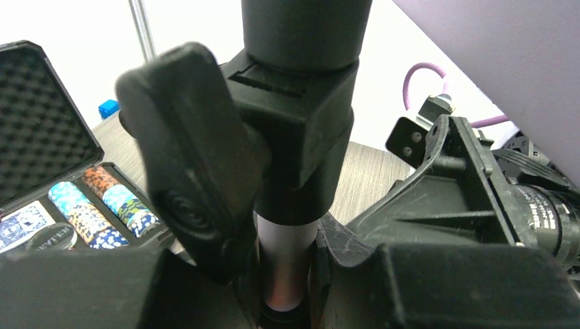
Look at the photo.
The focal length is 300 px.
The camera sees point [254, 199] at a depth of 6 cm.
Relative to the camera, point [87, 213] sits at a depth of 43 cm.
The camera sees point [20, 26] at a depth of 52 cm.
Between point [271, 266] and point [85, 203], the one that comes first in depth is point [271, 266].
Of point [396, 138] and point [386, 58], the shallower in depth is point [396, 138].
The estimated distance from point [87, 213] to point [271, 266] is 45 cm.
